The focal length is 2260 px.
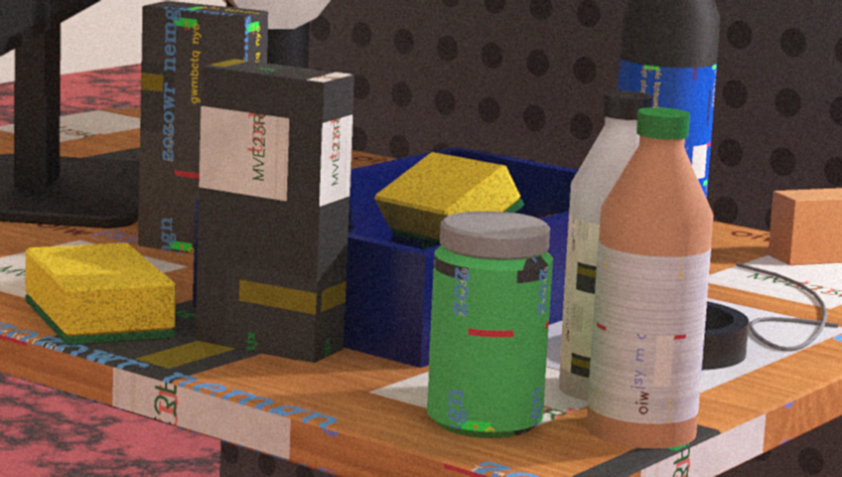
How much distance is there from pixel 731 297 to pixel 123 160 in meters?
0.60

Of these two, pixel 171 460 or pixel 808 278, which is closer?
pixel 808 278

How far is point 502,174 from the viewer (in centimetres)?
158.9

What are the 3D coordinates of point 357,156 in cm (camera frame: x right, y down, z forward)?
(-5.9, -7.6, 210.3)

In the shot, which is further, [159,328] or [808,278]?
[808,278]

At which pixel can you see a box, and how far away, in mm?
[273, 209], 1439 mm

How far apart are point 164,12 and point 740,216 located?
650mm

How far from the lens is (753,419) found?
4.538ft

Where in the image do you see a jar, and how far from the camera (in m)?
(490,324), 1.296 m

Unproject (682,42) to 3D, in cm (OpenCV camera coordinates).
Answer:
(20.1, -15.0, 173.3)

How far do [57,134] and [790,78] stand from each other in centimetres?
65.5

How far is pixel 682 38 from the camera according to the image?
1732 millimetres

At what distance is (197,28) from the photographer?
1672 mm

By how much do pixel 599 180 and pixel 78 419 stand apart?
276.4cm

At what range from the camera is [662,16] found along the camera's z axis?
1.73m

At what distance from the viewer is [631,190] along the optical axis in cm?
129.3

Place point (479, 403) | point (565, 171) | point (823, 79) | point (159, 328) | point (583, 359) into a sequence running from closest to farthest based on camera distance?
1. point (479, 403)
2. point (583, 359)
3. point (159, 328)
4. point (565, 171)
5. point (823, 79)

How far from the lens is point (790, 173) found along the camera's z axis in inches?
80.59

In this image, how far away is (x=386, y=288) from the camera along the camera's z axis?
4.776 feet
